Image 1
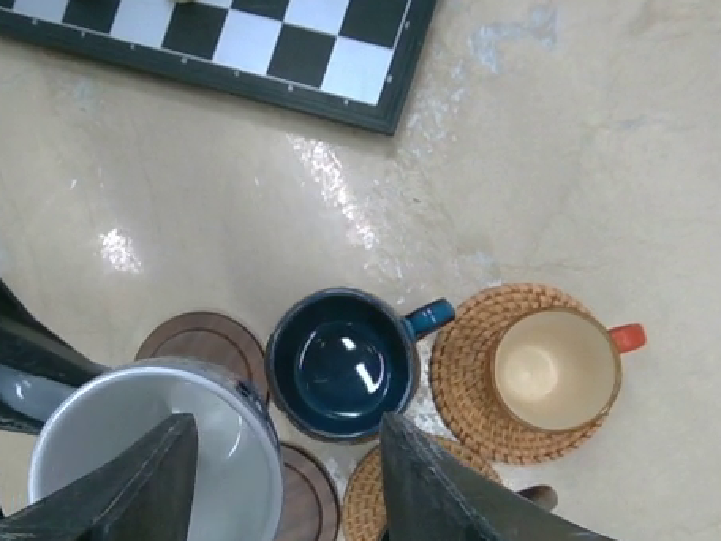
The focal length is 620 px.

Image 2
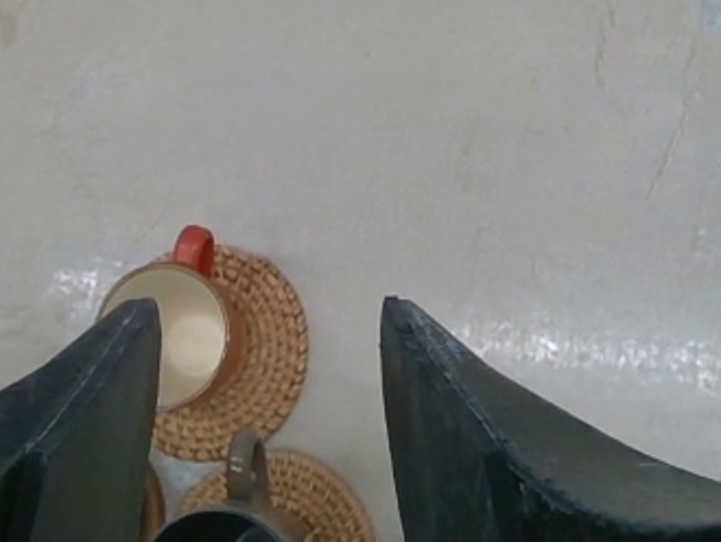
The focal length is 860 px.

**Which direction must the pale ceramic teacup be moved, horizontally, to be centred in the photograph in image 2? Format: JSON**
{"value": "right"}

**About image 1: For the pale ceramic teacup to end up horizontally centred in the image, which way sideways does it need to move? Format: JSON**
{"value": "left"}

